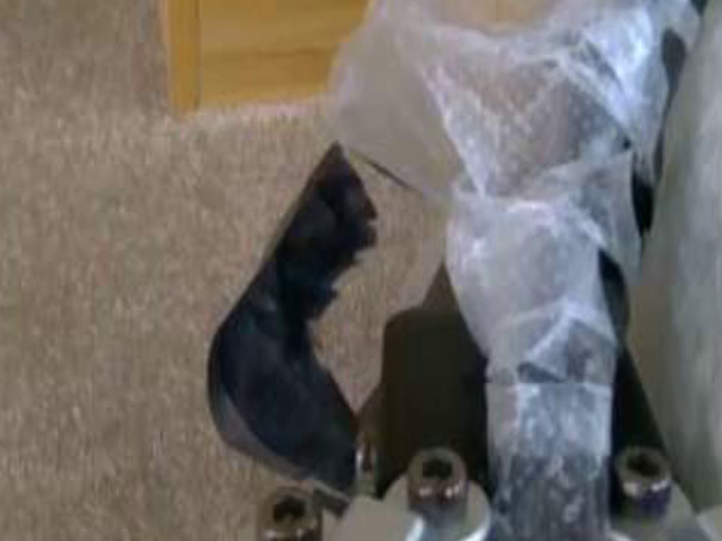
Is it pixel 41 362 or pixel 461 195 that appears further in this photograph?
pixel 41 362

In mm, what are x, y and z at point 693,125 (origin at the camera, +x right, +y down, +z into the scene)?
(54, -18, 117)

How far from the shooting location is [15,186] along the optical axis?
0.44m

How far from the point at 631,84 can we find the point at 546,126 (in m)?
0.01

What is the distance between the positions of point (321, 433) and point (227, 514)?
0.904ft

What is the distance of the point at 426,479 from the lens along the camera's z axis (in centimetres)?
9.3

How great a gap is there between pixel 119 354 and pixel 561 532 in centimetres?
36.5

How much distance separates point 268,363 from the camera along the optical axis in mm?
138

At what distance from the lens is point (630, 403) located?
10.7cm

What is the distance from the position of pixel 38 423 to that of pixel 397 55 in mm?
342

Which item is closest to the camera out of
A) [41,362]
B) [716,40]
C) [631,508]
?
[631,508]

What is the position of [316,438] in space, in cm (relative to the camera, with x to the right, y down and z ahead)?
(-0.8, 2.4, 13.9)

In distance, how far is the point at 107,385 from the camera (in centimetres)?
41.5

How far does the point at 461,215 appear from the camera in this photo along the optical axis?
11.3cm

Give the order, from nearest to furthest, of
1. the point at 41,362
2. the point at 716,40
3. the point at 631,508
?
the point at 631,508 < the point at 716,40 < the point at 41,362

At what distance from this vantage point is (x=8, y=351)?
0.41m

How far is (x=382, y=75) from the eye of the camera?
126 millimetres

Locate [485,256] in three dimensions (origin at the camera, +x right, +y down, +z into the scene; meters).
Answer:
(0.019, -0.002, 0.108)

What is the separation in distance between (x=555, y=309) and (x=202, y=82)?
384mm

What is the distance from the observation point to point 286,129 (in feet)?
1.58

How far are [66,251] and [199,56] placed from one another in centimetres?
11.3

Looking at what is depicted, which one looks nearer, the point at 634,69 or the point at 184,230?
the point at 634,69

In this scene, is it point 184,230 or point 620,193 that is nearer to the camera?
point 620,193
